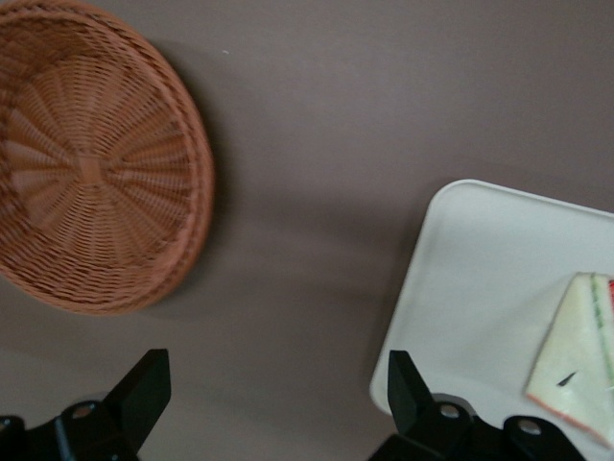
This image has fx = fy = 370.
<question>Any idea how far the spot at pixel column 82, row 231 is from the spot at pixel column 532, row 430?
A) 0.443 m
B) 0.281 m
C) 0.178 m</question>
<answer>A</answer>
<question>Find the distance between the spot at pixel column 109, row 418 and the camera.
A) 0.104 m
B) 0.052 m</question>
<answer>A</answer>
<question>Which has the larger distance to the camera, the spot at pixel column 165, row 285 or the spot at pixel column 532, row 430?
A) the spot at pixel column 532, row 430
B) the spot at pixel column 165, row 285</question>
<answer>B</answer>
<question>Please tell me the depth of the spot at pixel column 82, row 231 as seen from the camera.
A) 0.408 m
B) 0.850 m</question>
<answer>A</answer>
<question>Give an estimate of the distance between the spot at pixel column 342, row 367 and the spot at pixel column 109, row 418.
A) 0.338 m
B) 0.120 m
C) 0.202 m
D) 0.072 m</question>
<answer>A</answer>
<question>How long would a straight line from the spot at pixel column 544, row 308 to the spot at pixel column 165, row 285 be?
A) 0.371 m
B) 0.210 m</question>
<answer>A</answer>
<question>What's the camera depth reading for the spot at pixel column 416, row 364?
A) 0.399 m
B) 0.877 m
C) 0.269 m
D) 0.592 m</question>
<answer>A</answer>
